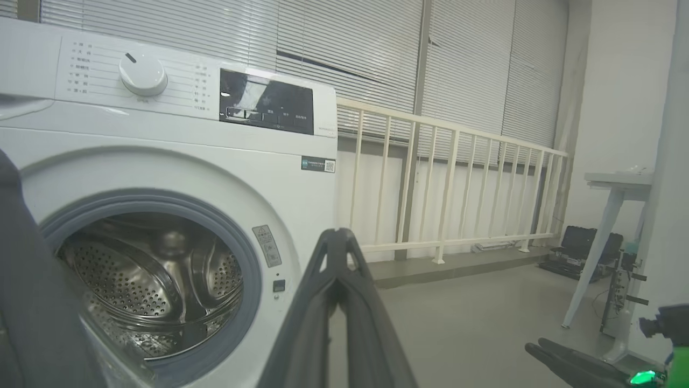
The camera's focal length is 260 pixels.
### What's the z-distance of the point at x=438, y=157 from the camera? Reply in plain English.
The camera sees the point at x=438, y=157 at a depth of 1.73 m.

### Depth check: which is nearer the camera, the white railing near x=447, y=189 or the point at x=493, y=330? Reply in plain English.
Measured from the camera, the closer of the white railing near x=447, y=189 and the point at x=493, y=330 is the point at x=493, y=330.

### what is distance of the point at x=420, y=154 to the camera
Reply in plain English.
The point at x=420, y=154 appears at a camera distance of 1.68 m.

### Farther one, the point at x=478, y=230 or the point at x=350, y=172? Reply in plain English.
In terms of distance to the camera, between the point at x=478, y=230 and the point at x=350, y=172 the larger belongs to the point at x=478, y=230.

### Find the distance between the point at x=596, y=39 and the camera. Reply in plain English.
Seen from the camera, the point at x=596, y=39 lies at a depth of 2.14 m.

